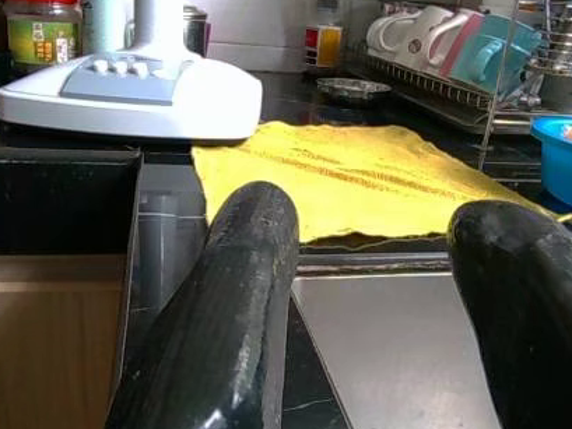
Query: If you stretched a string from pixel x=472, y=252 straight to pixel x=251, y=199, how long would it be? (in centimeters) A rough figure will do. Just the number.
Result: 4
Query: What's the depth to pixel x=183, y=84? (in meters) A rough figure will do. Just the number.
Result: 0.53
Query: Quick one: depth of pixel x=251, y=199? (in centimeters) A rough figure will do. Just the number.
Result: 9
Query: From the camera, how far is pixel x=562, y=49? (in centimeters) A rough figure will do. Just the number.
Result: 54
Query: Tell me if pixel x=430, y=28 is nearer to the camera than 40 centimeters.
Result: no
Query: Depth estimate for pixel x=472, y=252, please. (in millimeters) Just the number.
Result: 87
